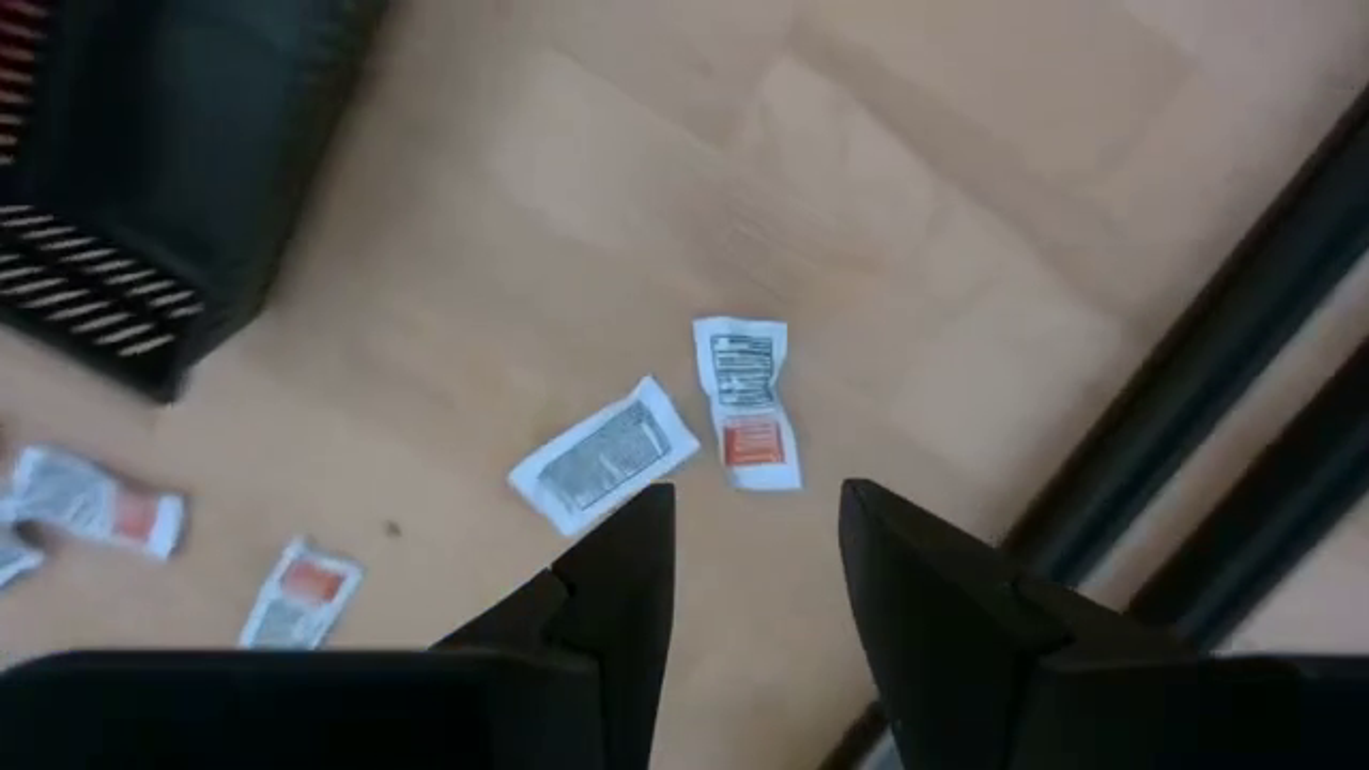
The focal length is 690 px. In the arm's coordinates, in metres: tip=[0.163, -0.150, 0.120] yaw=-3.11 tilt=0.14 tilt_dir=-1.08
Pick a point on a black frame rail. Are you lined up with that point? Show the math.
Black frame rail: at (1198, 407)
Spot straight below the gripper: (742, 356)
Gap right in the picture ~ 0.142 m
Gap up in the picture ~ -0.011 m
Picture right, in the arm's axes = (cos(yaw), sin(yaw)) = (cos(-3.11), sin(-3.11)) = (-1.000, -0.032)
Picture up, in the arm's axes = (-sin(yaw), cos(yaw)) = (0.032, -1.000)
Move = gap right * picture right + gap up * picture up = 0.142 * (-1.000, -0.032) + (-0.011) * (0.032, -1.000) = (-0.142, 0.006) m
Goal = tip + move = (0.163, -0.150) + (-0.142, 0.006) = (0.021, -0.144) m
Length of the move = sqrt((-0.142)**2 + 0.006**2) = 0.142 m
Lined up (within 0.02 m)? 0.142 >= 0.02, so no
